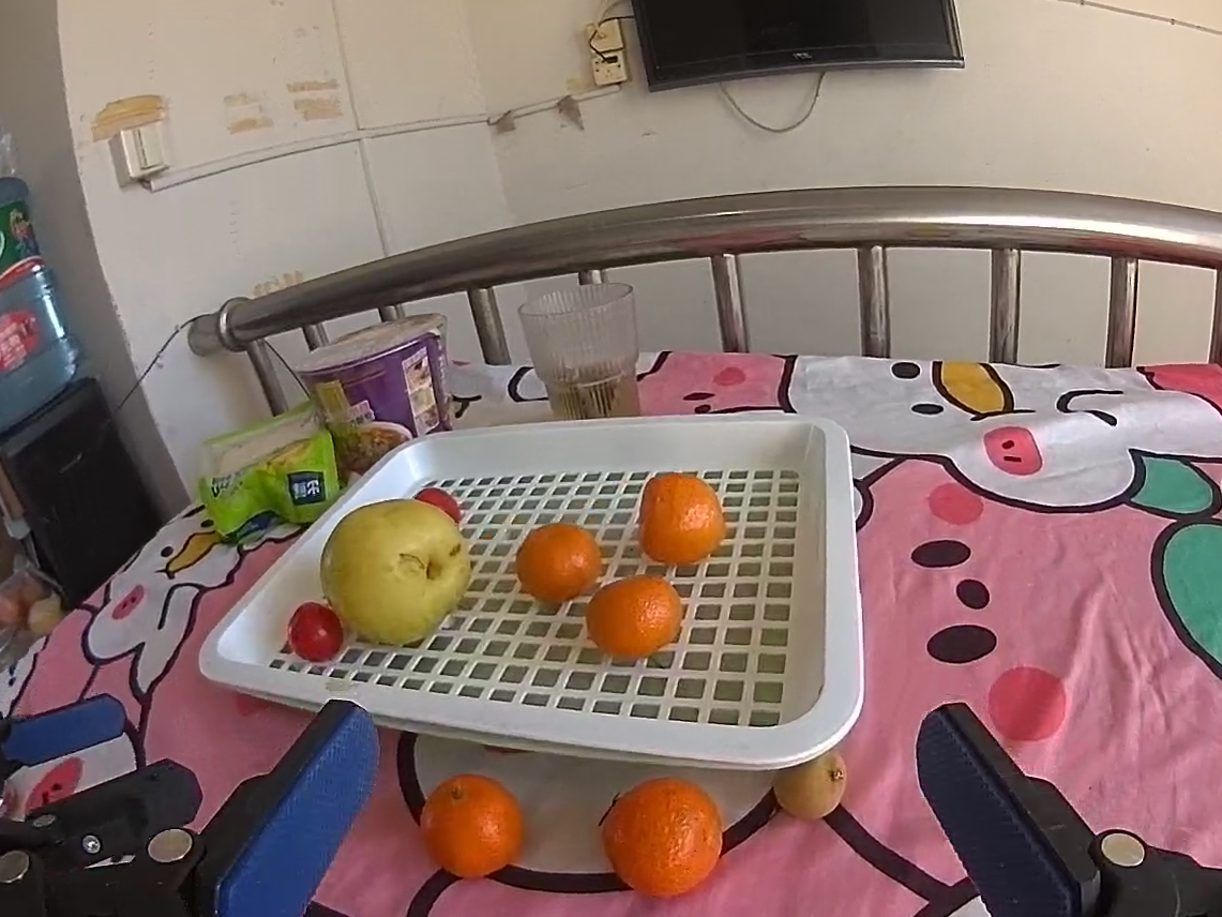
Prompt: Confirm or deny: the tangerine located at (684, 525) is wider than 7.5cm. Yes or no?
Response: no

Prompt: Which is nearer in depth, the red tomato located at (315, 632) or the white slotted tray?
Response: the white slotted tray

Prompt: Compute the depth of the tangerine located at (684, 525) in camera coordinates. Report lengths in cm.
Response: 30.7cm

